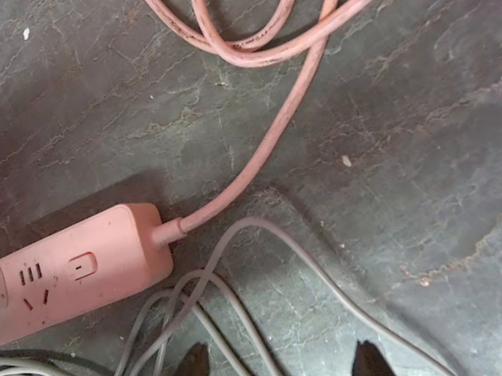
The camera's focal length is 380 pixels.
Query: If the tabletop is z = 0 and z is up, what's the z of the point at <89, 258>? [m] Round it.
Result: Approx. 0.03m.
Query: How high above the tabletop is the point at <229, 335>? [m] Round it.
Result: Approx. 0.00m.
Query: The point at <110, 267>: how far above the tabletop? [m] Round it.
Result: Approx. 0.03m.
